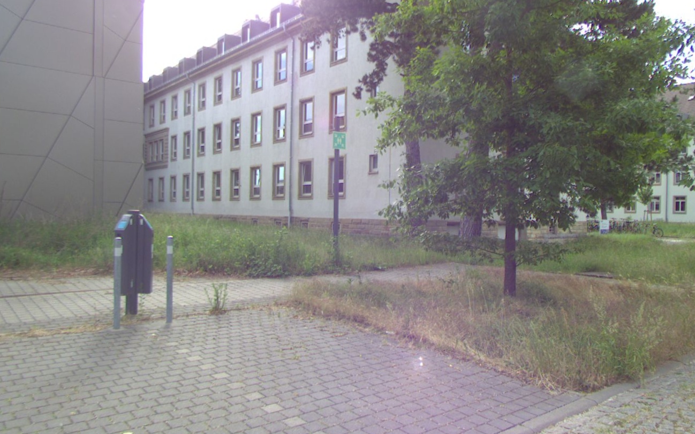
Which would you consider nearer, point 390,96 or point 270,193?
point 390,96

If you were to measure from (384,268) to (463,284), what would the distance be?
3.41 meters

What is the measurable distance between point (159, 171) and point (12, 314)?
4452 centimetres

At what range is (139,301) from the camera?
26.3ft

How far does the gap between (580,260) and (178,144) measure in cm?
3899

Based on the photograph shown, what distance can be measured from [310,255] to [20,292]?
5.70 meters

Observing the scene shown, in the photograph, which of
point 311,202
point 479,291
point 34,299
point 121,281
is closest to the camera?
point 121,281

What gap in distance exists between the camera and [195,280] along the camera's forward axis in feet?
33.8

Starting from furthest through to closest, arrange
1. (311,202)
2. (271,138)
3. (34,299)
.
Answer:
(271,138), (311,202), (34,299)

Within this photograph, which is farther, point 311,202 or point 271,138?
point 271,138

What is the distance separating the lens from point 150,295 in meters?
8.62

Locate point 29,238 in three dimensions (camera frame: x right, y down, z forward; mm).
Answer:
(-6928, 457, 11534)

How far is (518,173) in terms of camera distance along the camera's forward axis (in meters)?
7.96

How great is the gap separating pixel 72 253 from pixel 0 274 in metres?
1.91

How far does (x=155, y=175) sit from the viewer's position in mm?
50048

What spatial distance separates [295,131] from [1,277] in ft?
74.8

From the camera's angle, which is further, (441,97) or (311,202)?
(311,202)

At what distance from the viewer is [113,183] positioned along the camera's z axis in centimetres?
1623

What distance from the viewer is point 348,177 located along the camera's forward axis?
27475 mm

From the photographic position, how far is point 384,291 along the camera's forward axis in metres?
8.25

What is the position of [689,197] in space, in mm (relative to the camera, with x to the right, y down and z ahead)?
(42107, -2309, 65722)

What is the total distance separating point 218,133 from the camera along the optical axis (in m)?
41.2

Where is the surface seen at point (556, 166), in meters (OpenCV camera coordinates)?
(2.64, -0.61, 6.75)
